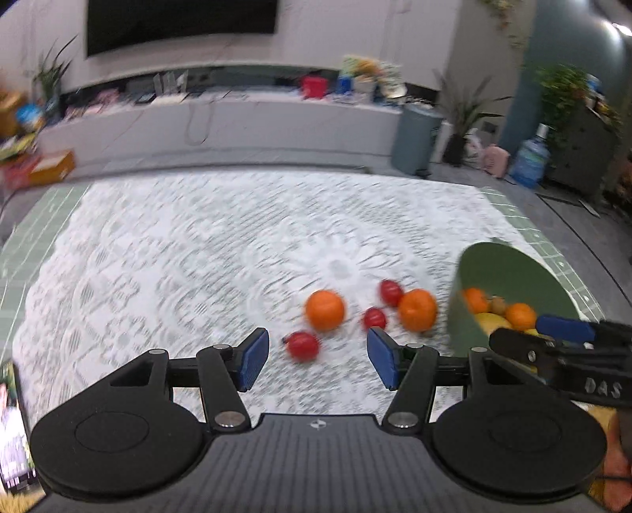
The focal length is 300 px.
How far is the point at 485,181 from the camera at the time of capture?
186.6 centimetres

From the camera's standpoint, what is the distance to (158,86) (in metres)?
1.383

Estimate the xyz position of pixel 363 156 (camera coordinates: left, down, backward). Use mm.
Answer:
(-290, -671, -1760)

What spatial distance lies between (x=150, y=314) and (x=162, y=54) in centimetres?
183.8

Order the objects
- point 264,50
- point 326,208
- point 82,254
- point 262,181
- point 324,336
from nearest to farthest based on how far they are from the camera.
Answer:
point 324,336, point 82,254, point 326,208, point 262,181, point 264,50

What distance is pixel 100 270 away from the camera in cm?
32.3

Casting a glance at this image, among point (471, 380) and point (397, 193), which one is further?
point (397, 193)

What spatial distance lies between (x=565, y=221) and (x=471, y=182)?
3.119 ft

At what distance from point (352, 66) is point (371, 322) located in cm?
184.3

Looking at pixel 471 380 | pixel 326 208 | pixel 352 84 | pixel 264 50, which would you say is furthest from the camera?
pixel 352 84

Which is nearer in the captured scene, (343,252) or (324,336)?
(324,336)

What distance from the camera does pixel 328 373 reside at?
277 mm

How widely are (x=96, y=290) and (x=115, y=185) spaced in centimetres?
29.5

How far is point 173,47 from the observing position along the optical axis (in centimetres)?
127.1

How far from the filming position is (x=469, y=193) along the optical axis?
2.101 feet

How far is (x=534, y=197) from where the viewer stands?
1.889 m

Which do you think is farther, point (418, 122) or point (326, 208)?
point (418, 122)

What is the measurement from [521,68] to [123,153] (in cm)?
304.2

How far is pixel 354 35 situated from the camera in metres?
1.438

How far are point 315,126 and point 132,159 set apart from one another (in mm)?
1133

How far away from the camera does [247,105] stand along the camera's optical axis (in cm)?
144.9

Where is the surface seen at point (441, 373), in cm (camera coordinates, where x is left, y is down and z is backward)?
(-4.3, 3.8, -9.2)

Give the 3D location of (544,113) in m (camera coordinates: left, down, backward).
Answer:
(-2.074, -1.372, -1.823)
